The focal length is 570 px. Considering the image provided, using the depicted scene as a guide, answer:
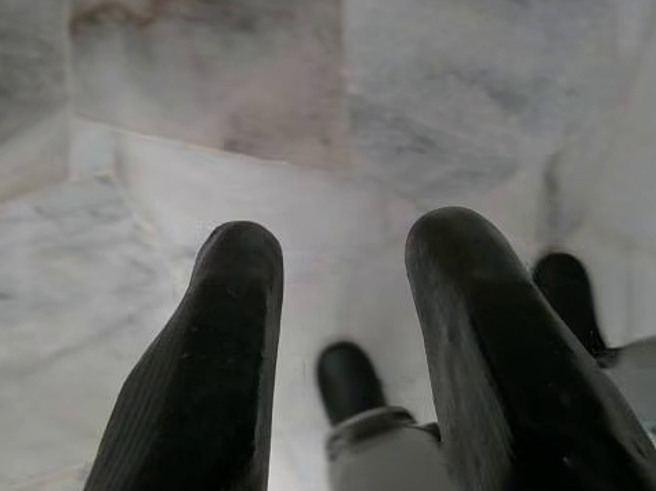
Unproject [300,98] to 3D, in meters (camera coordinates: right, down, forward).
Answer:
(-0.030, -0.162, 0.616)

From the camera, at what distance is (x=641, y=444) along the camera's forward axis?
74 mm

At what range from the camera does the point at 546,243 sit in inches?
25.57

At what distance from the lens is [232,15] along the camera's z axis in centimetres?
60.5

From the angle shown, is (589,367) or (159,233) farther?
(159,233)

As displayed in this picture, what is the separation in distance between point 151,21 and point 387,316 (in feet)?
1.38

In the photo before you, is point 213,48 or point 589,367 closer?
point 589,367

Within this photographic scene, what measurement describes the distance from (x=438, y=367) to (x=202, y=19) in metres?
0.60

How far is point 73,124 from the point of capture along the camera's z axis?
605 millimetres

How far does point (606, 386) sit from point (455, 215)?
3.8 cm

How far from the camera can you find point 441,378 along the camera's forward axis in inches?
3.46

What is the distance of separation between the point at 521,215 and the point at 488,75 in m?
0.16

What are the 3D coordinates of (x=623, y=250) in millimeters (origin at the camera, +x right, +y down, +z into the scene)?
(340, 6, 655)

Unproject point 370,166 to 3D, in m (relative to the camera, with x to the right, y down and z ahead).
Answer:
(0.048, -0.088, 0.628)

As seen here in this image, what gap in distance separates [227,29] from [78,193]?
246 mm

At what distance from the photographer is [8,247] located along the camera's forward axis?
0.62 meters

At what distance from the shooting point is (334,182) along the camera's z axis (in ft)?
2.06

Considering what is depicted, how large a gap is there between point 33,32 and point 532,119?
1.852ft

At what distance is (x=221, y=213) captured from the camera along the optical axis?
62.2cm

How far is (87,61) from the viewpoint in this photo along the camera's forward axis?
1.968 feet
